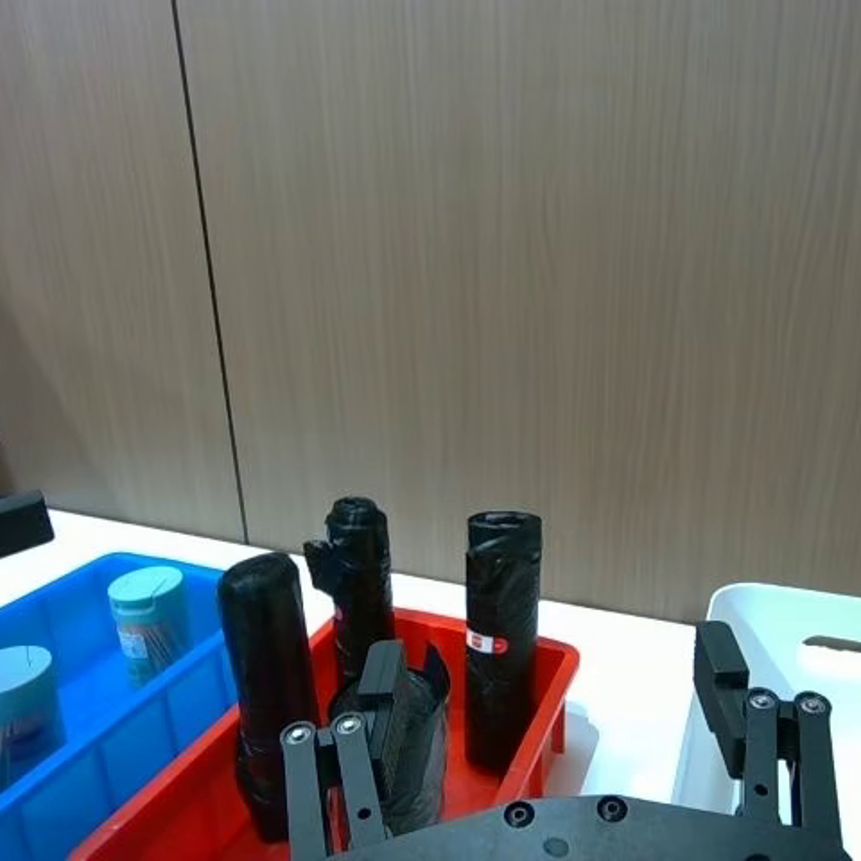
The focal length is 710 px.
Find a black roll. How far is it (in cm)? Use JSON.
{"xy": [504, 555], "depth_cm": 41.0}
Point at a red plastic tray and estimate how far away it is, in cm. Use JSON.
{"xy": [189, 815], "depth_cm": 36.2}
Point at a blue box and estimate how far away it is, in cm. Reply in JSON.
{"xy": [126, 730], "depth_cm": 39.8}
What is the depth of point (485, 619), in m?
0.419
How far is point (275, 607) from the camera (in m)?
0.357
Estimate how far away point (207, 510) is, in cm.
74.7
